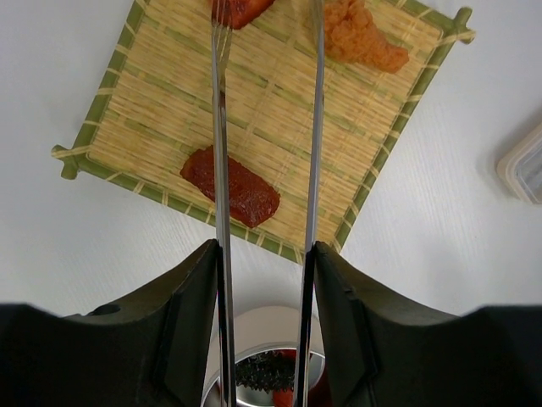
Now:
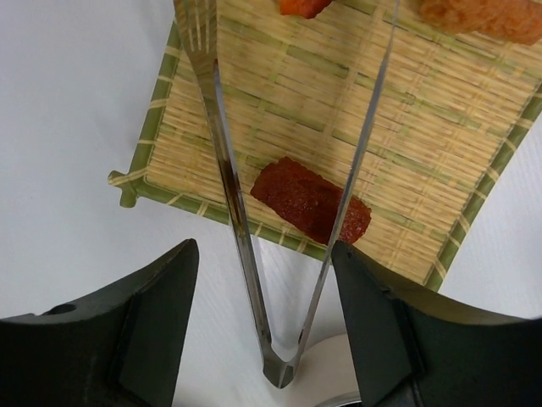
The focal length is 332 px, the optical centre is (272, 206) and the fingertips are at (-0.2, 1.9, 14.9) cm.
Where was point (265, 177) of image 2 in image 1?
[194, 160]
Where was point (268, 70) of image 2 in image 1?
[203, 75]
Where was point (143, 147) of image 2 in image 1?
[88, 127]
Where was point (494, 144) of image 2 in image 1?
[374, 148]
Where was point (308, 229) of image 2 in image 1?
[231, 210]
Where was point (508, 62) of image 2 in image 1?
[381, 88]
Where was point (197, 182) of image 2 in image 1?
[135, 163]
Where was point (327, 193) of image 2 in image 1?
[247, 179]
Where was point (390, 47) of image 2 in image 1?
[299, 68]
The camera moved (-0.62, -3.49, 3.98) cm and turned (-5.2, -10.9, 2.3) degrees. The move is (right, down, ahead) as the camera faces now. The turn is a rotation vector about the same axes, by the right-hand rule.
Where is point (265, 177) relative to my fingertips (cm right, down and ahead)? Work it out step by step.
Same point in image 1: (194, 160)
Lens distortion: small
Without the rotation = (194, 160) rotated by (5.2, 10.9, -2.3) degrees = (255, 132)
Shift in y = 132 - 177 = -45 px
Pixels from centre = 132 - 206 = -74 px
Depth = (focal length · move down - pixels from centre · move ahead) / shift = (332 · (-3.49) - (-74) · 3.98) / (-45) = (-1158.68 - (-294.52)) / (-45) = -864.16 / (-45) = 19.2 cm
Right of the camera = (x - centre x) · depth / focal length = (265 - 272) · 19.2 / 332 = -0.4 cm
Down from the camera = (y - centre y) · depth / focal length = (177 - 206) · 19.2 / 332 = -1.7 cm
Offset = (right, down, depth) - fingertips = (-0.4, -1.7, 19.2) - (-0.2, 1.9, 14.9) = (-0.2, -3.6, 4.3) cm
Is that point where the fingertips would close? no
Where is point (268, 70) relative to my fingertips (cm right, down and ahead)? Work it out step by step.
Same point in image 1: (203, 75)
Lens distortion: small
Without the rotation = (203, 75) rotated by (5.2, 10.9, -2.3) degrees = (260, 44)
Shift in y = 44 - 70 = -26 px
Pixels from centre = 44 - 206 = -162 px
Depth = (focal length · move down - pixels from centre · move ahead) / shift = (332 · (-3.49) - (-162) · 3.98) / (-26) = (-1158.68 - (-644.76)) / (-26) = -513.92 / (-26) = 19.8 cm
Right of the camera = (x - centre x) · depth / focal length = (268 - 272) · 19.8 / 332 = -0.2 cm
Down from the camera = (y - centre y) · depth / focal length = (70 - 206) · 19.8 / 332 = -8.1 cm
Offset = (right, down, depth) - fingertips = (-0.2, -8.1, 19.8) - (-0.2, 1.9, 14.9) = (0.0, -10.0, 4.9) cm
Is that point where the fingertips would close? no
